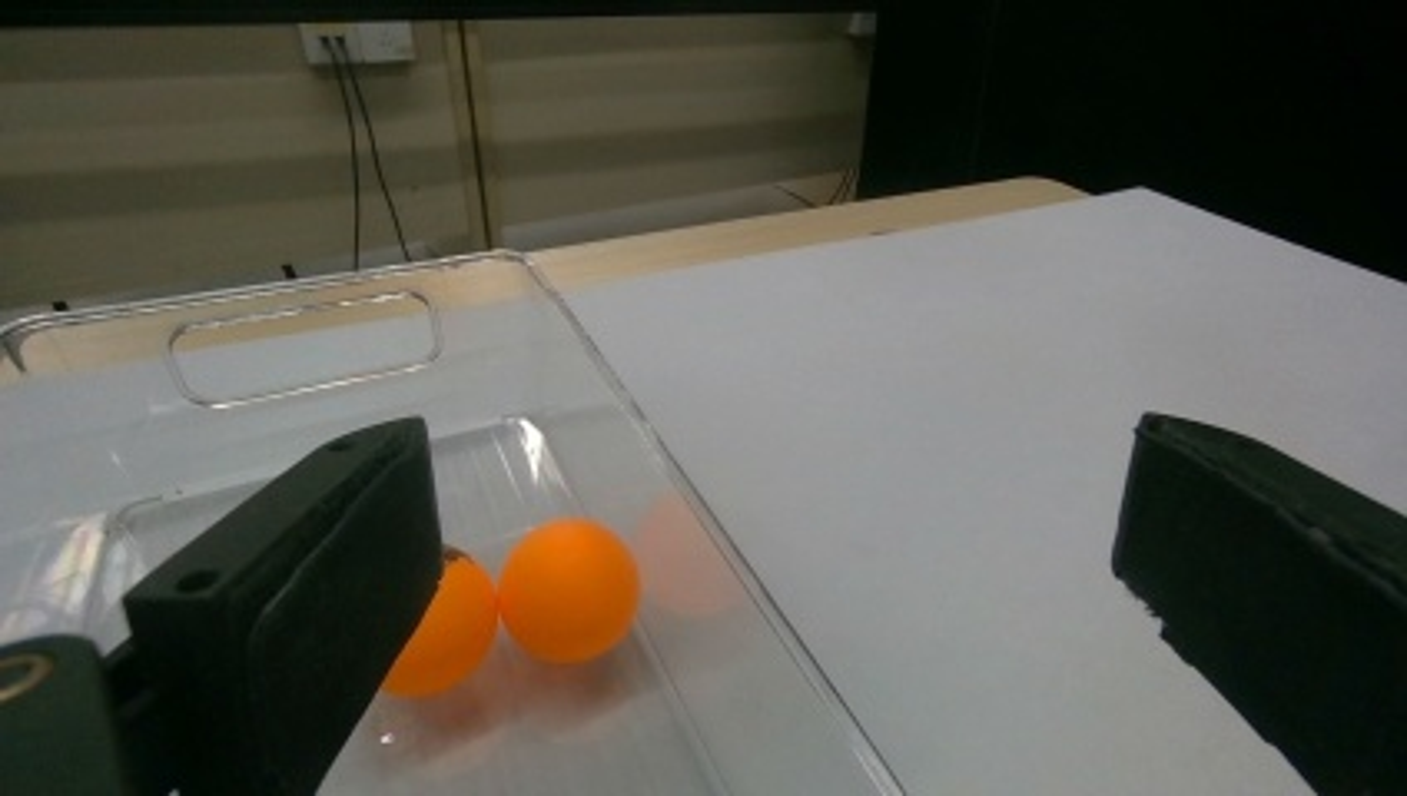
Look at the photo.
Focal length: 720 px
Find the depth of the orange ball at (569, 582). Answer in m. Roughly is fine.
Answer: I'd estimate 0.19 meters.
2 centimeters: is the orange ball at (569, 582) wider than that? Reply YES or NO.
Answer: YES
